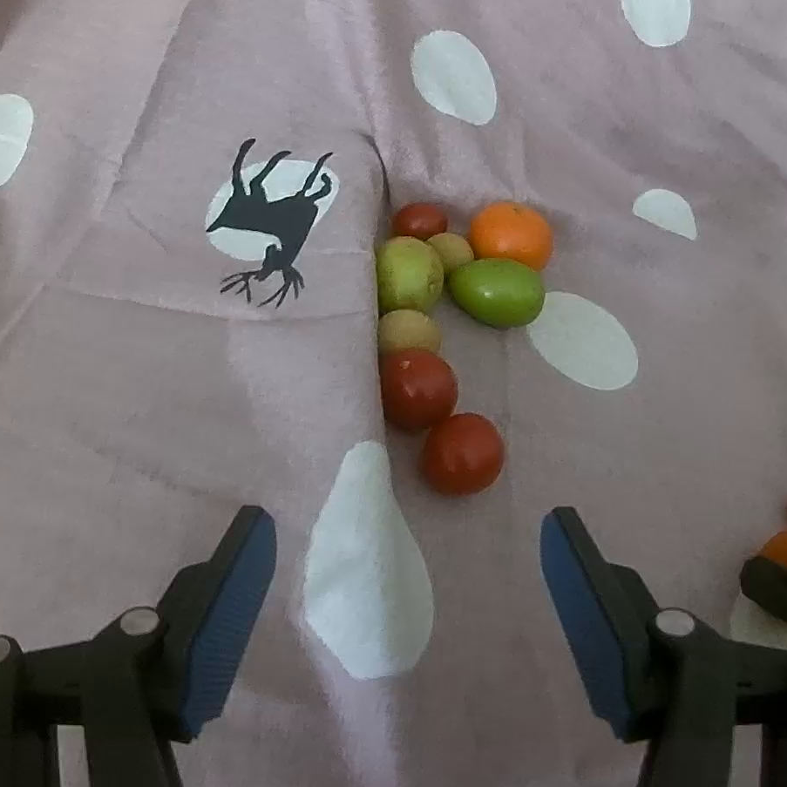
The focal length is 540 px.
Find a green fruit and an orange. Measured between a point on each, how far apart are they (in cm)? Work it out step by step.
Green fruit: at (504, 293), depth ≈ 24.2 cm
Orange: at (509, 230), depth ≈ 26.0 cm
Difference in the image plane ≈ 3.6 cm
Depth difference = 26.0 - 24.2 = 1.8 cm
Distance = sqrt(difference in the image plane^2 + depth difference^2) = sqrt(3.6^2 + 1.8^2) = 4.0 cm
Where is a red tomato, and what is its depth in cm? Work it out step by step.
Location: (460, 458)
Opposite edges: (422, 454), (504, 454)
Span in the image = 504 - 422 = 82 px
True span ≈ 2.9 cm
Distance from the camera = focal length * true span / span in the image = 540 * 2.9 / 82 = 19.1 cm
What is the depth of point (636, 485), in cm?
22.0
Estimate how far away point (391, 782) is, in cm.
10.2
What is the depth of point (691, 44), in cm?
28.3
